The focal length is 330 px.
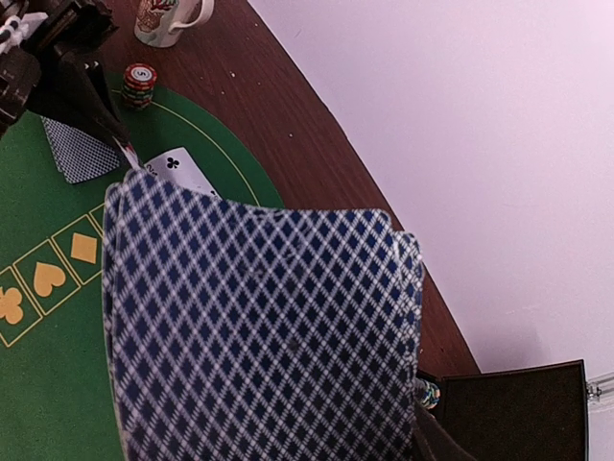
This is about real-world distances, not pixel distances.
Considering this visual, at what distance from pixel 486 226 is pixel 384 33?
0.367m

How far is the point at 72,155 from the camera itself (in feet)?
0.864

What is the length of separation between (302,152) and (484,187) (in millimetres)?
290

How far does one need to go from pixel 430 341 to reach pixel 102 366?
1.492 feet

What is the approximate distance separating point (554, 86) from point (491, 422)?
0.464 m

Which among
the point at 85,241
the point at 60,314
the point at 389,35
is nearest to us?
the point at 60,314

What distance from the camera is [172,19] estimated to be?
36.0 centimetres

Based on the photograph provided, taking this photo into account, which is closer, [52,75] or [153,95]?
[52,75]

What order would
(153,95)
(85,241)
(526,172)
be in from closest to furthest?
(85,241) → (153,95) → (526,172)

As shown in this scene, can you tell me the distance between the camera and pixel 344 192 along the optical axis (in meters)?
0.507

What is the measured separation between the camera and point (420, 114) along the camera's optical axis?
49.2cm

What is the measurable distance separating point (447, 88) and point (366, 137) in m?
0.174

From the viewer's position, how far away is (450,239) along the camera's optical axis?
0.523 m

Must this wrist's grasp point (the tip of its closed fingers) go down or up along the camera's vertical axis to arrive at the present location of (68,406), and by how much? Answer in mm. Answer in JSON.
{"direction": "down", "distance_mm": 87}

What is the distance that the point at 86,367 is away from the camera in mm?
205

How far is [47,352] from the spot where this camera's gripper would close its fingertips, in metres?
0.240

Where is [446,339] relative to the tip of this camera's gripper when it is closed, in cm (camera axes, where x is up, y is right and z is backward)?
(-13.8, 23.1, -41.5)

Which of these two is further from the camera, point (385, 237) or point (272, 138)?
point (272, 138)

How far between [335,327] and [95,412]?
0.255 meters

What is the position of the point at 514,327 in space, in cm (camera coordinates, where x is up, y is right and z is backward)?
(-17.7, 36.0, -48.3)

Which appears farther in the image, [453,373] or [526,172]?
[453,373]

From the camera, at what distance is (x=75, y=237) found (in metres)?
0.242

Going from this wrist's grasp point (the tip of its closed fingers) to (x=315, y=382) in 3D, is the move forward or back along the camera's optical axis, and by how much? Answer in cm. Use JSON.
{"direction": "back", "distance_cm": 3.3}

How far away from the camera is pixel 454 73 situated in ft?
1.425

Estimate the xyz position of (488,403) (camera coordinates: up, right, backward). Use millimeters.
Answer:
(-232, 233, -342)

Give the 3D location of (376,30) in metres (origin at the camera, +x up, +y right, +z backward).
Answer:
(0.342, 0.113, -0.486)

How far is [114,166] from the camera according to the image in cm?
28.9
